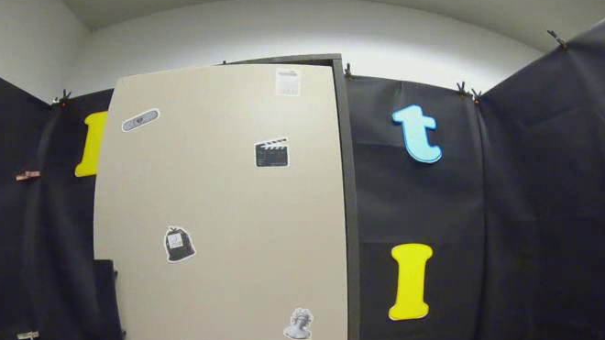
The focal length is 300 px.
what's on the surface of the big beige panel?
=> It has several small, mostly grey and black stickers scattered over it, including a clapperboard and a bust.
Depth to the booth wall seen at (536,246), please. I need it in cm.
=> Somewhere near 64.4 cm.
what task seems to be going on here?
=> Unclear, no manipulation visible
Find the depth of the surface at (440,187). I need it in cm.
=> About 94.0 cm.
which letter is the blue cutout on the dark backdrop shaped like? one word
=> t
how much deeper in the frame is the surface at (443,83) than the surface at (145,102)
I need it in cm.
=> It's 76.7 cm farther away.
